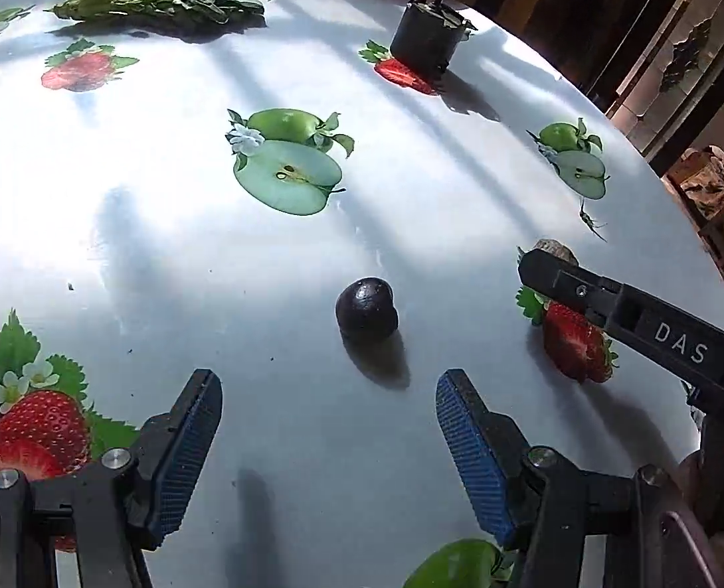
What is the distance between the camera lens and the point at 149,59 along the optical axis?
225mm

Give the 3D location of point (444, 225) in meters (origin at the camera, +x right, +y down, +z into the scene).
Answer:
(0.046, -0.037, 0.223)

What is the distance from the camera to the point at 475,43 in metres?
0.405

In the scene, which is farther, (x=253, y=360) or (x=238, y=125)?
(x=238, y=125)

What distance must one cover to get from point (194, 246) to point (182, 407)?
9.3cm

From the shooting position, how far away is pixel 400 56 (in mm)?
323

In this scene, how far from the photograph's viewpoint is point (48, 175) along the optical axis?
15.5cm

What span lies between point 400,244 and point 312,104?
0.391 ft

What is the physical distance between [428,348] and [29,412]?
0.165 meters

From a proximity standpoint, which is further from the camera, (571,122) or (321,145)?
(571,122)

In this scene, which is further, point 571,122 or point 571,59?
point 571,59

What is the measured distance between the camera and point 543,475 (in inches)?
2.84

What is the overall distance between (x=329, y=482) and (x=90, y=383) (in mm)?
94

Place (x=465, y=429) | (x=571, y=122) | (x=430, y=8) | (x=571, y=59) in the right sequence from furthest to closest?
(x=571, y=59), (x=571, y=122), (x=430, y=8), (x=465, y=429)

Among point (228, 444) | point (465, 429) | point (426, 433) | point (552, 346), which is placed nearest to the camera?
point (465, 429)

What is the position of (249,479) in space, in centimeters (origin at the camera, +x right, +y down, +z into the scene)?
(-3.8, 6.5, 12.7)

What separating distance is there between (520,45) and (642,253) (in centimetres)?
28.6

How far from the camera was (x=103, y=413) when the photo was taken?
0.119 metres

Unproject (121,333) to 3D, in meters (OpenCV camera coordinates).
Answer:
(-0.091, 0.016, 0.136)

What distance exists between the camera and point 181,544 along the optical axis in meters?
0.107

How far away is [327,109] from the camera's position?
248mm

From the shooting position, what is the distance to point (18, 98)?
171 millimetres

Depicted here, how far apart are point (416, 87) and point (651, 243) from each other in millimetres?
241
